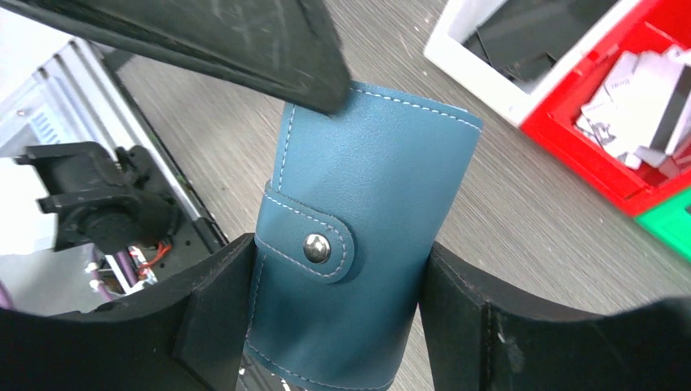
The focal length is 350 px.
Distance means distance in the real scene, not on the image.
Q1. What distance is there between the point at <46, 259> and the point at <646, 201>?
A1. About 64.6 cm.

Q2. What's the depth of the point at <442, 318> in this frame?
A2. About 10.5 cm.

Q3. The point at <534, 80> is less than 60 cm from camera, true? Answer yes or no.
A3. Yes.

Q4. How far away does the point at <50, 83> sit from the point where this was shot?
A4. About 49.1 cm.

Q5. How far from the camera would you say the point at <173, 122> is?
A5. About 43.9 cm.

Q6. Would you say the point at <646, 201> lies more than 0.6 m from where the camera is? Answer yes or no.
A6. No.

